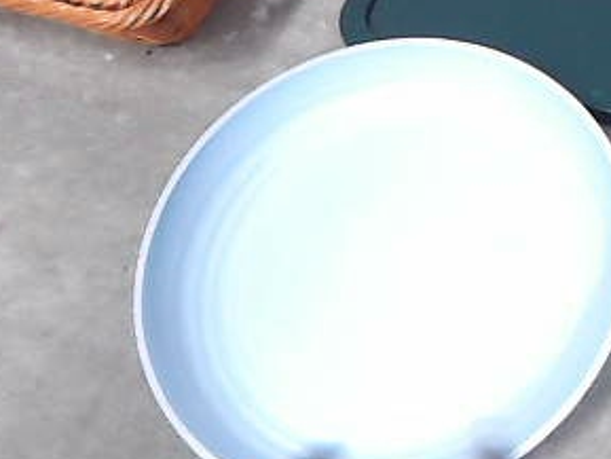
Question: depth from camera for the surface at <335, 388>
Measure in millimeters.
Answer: 373

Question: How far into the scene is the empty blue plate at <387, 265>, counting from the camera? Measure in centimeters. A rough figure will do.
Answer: 39

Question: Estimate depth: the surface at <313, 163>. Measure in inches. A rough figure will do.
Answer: 17

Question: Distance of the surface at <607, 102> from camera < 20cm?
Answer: no

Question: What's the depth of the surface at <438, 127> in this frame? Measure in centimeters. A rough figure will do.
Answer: 41

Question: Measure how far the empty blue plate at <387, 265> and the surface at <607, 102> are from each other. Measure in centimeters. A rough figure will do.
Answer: 11

